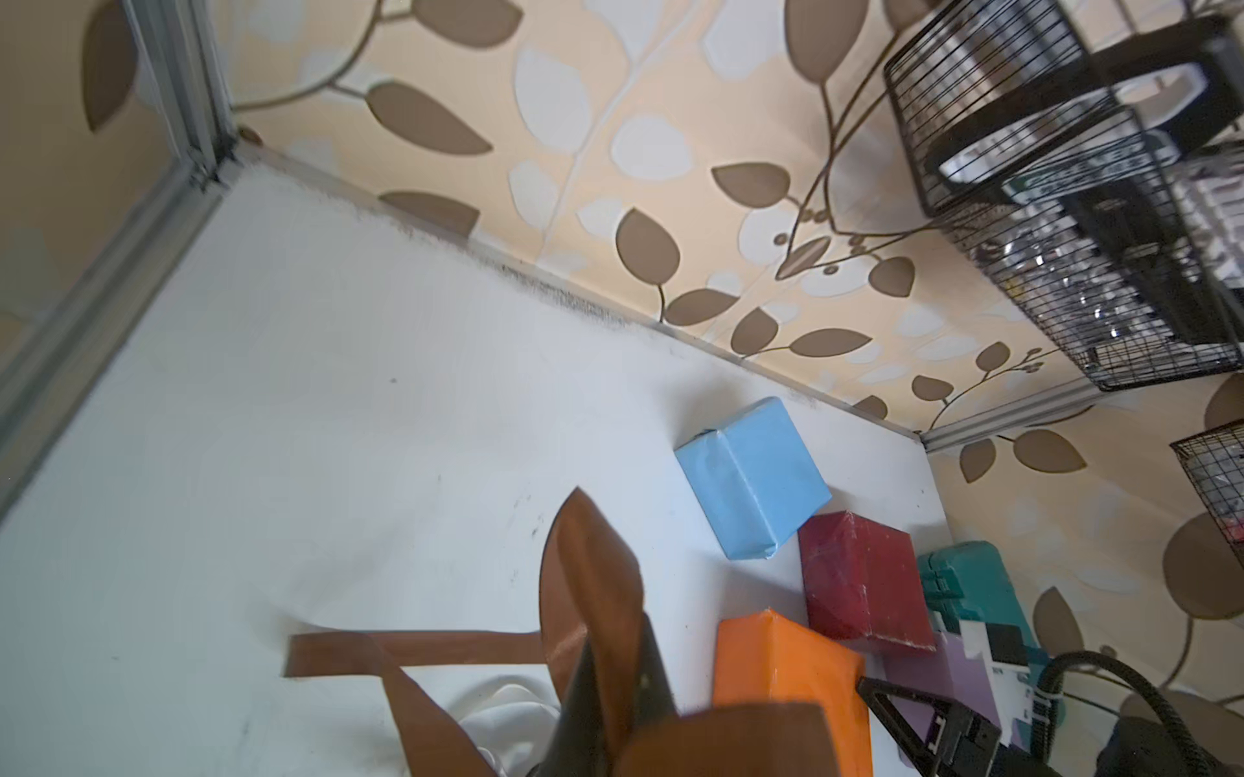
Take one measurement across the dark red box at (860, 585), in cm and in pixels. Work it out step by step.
Actual size ≈ 14.6 cm
Endpoints: (805, 592), (918, 578)
Apparent size = √((918 - 805)² + (592 - 578)²) = 114 px
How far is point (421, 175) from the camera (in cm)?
45.4
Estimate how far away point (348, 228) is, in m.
0.427
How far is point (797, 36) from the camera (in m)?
0.340
